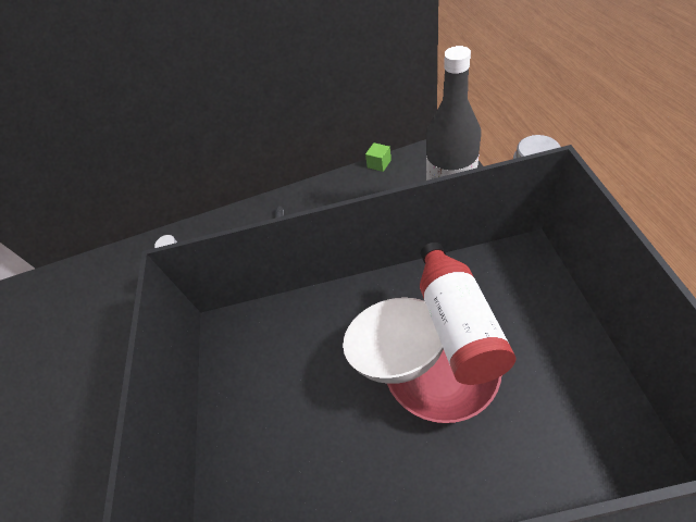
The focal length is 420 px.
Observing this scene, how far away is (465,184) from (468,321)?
225 millimetres

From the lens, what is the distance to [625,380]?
54.0 centimetres

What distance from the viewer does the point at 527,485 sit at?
1.607ft

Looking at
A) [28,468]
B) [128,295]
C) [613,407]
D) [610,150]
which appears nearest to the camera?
[613,407]

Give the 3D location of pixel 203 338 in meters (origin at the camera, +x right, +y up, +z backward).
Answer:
(-0.232, -0.125, -0.675)

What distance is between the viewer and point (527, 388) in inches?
21.75

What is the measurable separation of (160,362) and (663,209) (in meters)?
1.592

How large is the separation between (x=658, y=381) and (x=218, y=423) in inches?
22.16

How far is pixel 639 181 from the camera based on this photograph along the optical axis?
1492 mm

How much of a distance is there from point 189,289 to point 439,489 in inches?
17.64

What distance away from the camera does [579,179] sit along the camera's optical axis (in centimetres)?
55.4

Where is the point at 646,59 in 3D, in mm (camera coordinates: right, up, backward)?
(1334, 902, -1878)

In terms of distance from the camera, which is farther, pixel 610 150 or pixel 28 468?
pixel 610 150

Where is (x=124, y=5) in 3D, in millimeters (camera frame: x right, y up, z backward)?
(-345, 394, -649)

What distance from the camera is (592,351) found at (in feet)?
1.860

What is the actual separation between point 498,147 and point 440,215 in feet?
4.082

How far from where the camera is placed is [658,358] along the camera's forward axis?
483 mm

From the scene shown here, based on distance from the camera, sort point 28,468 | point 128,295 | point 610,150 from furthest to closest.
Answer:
point 610,150 → point 128,295 → point 28,468

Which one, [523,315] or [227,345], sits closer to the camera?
[523,315]

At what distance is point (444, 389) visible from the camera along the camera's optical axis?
565 mm

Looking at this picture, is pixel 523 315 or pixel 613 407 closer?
pixel 613 407

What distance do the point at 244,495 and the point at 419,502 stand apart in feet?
0.718

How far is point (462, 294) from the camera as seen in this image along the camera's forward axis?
1.503 feet
